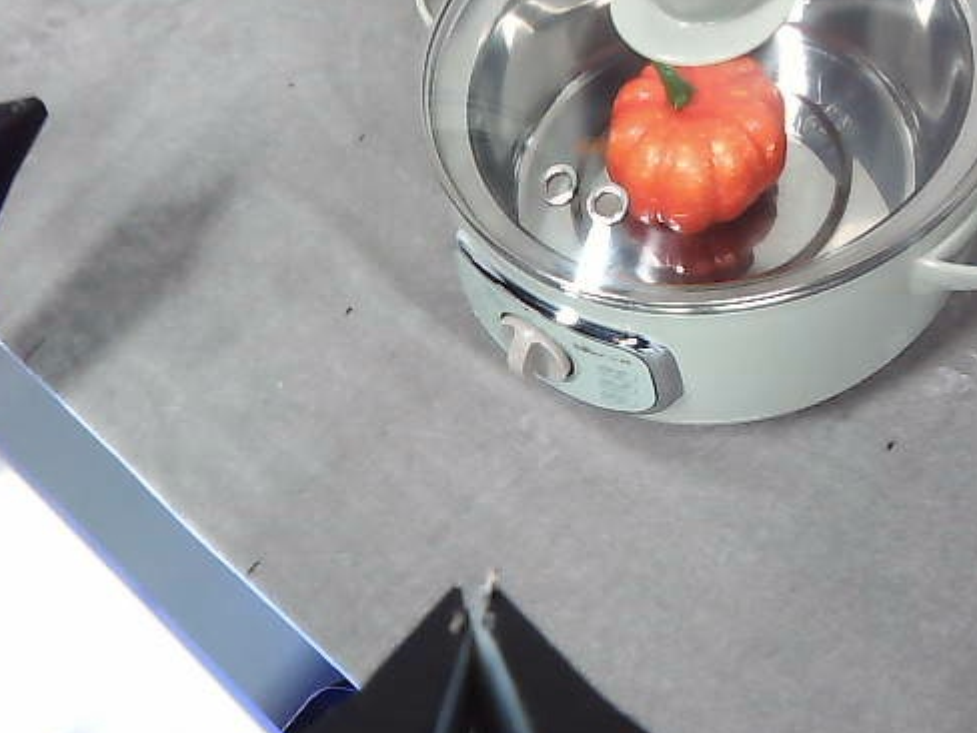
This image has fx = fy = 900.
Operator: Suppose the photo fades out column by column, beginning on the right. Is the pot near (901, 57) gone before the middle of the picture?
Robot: yes
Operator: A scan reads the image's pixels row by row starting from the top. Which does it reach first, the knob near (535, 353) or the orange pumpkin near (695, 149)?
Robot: the orange pumpkin
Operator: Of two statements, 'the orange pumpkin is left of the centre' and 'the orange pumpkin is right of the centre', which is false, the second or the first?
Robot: the first
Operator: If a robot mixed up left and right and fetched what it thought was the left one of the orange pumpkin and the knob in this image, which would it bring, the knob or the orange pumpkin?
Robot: the orange pumpkin
